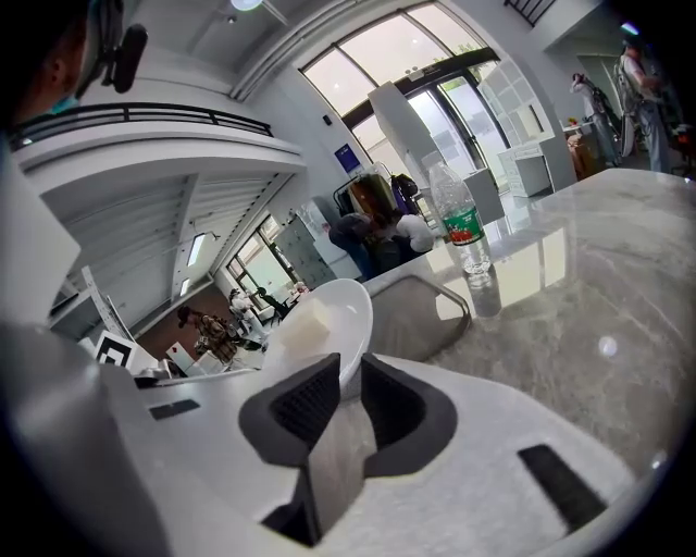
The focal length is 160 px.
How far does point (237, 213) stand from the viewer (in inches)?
125.66

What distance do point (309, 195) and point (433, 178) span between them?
10.417 feet

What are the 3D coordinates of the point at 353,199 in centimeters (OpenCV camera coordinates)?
(6.4, -109.6, 235.8)

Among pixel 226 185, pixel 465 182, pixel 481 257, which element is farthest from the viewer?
pixel 226 185

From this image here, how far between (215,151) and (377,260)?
7.513ft

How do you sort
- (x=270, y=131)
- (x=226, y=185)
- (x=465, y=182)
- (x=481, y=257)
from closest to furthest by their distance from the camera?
(x=481, y=257), (x=465, y=182), (x=226, y=185), (x=270, y=131)

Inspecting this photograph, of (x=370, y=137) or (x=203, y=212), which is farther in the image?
(x=370, y=137)

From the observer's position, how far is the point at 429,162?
0.230 metres

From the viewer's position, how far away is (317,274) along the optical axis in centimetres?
328.0

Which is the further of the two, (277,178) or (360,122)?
(277,178)

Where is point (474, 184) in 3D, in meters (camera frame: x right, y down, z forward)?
(1.121, -0.785, 1.153)

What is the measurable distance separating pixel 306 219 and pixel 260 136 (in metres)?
1.529

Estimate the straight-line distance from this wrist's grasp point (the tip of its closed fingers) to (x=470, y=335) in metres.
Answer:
0.190

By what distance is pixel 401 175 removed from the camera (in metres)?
2.270

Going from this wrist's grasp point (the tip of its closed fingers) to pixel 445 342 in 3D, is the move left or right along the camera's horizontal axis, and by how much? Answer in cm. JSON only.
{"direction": "right", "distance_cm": 14.1}

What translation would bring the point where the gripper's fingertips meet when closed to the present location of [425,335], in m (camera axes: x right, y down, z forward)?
(0.124, 0.046, 0.123)

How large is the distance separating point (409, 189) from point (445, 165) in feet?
7.993

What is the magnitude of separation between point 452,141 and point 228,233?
5335 mm

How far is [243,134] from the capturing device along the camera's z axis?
1528 millimetres

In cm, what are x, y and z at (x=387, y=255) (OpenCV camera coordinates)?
(46.7, -20.6, 197.4)

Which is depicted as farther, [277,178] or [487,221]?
[277,178]

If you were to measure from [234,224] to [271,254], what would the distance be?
1225mm

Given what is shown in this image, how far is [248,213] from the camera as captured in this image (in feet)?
11.318

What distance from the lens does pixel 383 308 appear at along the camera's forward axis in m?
0.366

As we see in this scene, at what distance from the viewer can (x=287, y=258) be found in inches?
131.47

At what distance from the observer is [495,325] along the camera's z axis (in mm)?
168

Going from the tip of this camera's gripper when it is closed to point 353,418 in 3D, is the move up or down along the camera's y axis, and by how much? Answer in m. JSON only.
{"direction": "down", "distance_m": 0.142}
